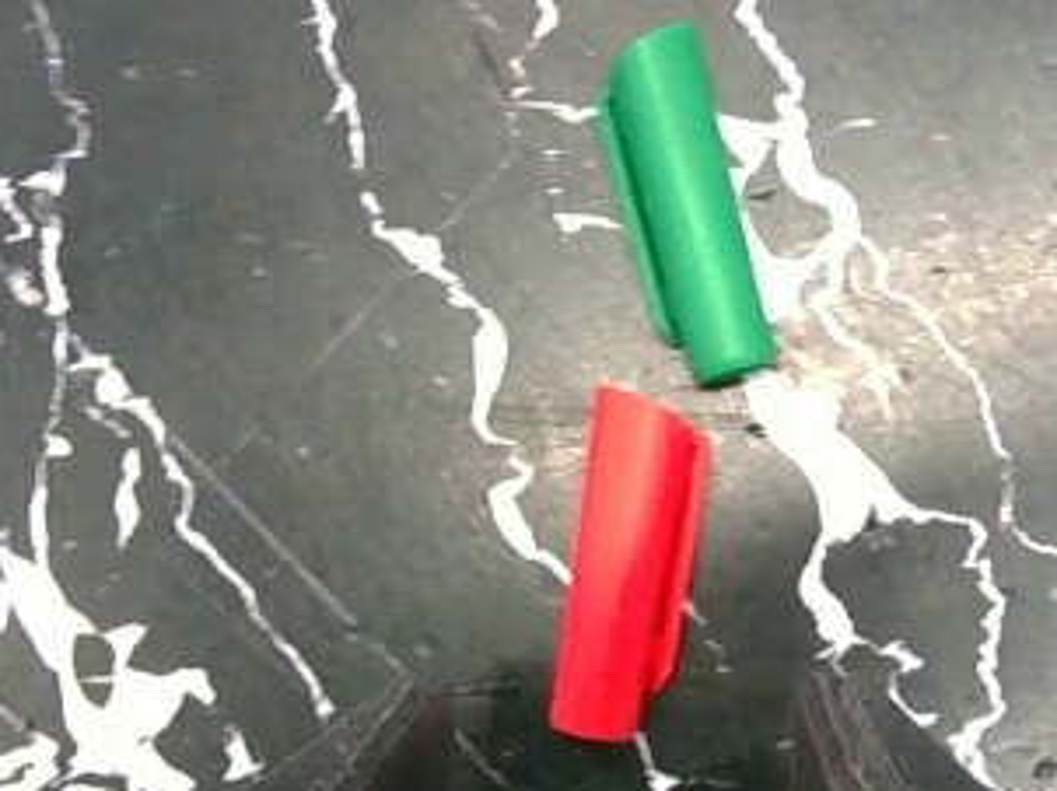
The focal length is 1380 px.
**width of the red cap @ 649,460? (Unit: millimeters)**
14 millimeters

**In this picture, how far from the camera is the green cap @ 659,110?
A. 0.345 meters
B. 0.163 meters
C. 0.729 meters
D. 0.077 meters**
B

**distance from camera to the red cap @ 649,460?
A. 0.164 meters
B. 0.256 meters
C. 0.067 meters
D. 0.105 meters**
A

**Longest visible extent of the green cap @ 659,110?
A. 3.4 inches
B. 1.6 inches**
B

